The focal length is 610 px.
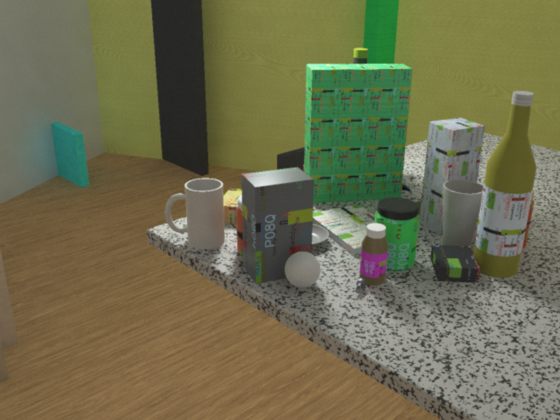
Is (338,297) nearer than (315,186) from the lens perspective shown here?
Yes

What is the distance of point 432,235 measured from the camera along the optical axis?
1148mm

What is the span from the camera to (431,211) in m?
1.158

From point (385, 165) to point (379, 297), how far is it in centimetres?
41.5

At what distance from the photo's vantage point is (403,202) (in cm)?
101.0

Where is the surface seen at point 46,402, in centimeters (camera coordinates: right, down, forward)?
(-77.6, 64.0, 206.7)

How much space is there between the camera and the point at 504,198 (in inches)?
37.20

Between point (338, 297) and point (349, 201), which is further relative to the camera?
point (349, 201)

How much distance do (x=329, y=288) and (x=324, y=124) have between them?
0.395m

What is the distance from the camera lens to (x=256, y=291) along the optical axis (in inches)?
37.68

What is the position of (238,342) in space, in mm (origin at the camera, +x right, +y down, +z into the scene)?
(-161, 513, 2375)

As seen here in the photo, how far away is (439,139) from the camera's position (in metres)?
1.101

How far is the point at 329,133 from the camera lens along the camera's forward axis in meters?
1.234

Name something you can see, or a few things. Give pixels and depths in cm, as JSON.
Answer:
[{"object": "bottle", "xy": [506, 195], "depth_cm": 94.1}, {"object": "box", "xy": [455, 263], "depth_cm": 98.5}]

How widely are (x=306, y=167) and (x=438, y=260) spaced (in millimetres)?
402

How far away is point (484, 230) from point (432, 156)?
0.202m

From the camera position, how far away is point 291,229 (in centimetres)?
96.3
